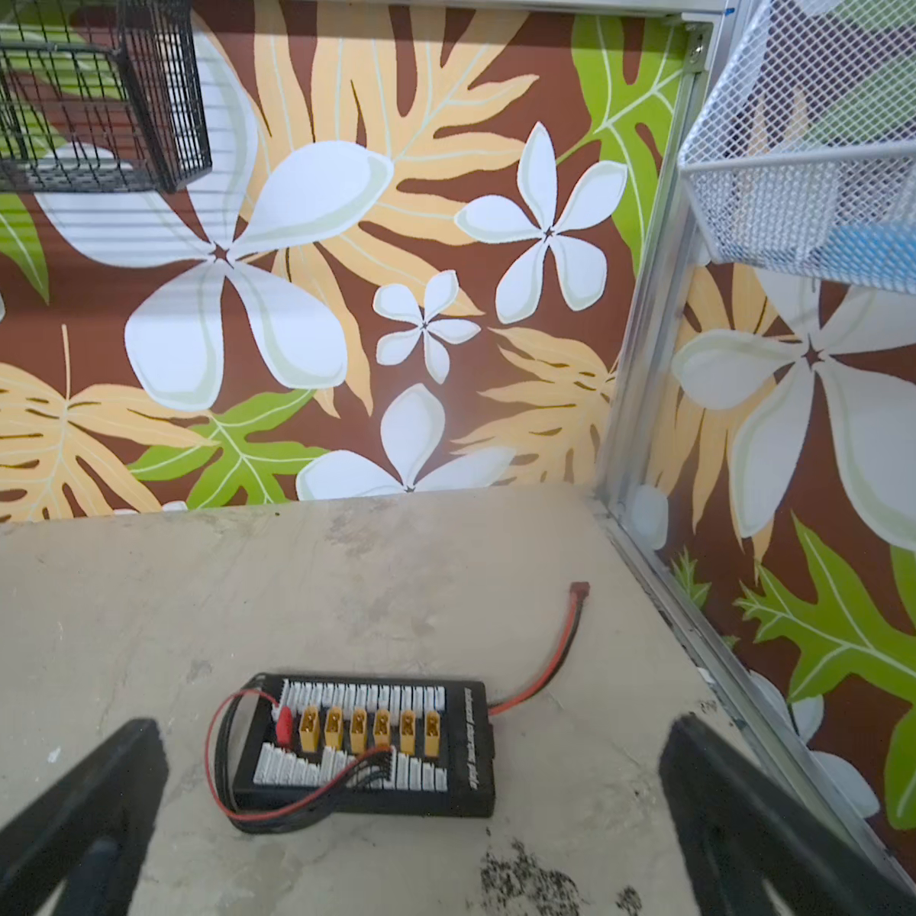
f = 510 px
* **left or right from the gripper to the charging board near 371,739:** left
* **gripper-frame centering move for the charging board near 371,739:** left 24mm; down 177mm
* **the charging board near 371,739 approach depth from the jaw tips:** 132mm
